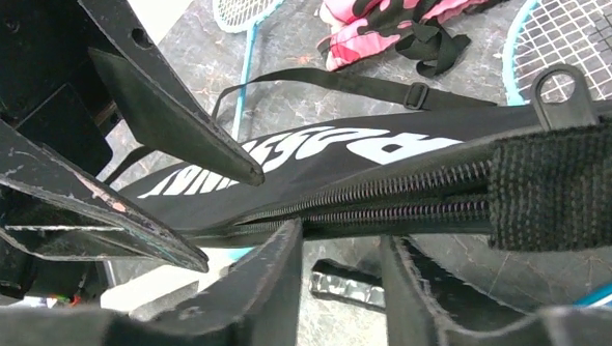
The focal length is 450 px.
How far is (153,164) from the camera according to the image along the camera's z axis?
0.575m

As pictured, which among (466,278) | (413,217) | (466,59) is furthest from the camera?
(466,59)

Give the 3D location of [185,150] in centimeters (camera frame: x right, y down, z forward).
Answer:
(-5.7, -1.1, 21.9)

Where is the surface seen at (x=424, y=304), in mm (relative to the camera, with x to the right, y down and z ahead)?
(22, 24, 79)

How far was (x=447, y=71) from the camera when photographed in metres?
0.360

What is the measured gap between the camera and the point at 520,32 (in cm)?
31.2

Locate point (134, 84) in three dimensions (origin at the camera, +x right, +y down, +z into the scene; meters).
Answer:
(-0.072, -0.037, 0.197)

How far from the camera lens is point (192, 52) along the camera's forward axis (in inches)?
23.97

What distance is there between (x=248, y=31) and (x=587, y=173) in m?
0.471

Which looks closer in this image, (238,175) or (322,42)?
(238,175)

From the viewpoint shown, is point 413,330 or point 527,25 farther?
point 527,25

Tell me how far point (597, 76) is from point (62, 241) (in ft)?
1.036

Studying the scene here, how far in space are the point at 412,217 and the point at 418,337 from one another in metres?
0.043

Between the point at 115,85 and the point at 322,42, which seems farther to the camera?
the point at 322,42

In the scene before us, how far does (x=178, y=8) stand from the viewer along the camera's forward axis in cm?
66.8

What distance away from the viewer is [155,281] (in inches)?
17.25

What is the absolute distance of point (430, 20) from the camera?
1.219 ft

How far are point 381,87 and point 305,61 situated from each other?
105 mm

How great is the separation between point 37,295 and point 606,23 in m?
0.605

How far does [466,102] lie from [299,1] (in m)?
0.250

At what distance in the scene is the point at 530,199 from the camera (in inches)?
3.58

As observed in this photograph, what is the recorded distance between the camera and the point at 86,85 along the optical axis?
21.0 centimetres

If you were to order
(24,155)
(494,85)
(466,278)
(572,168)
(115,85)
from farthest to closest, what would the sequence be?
1. (494,85)
2. (466,278)
3. (115,85)
4. (24,155)
5. (572,168)
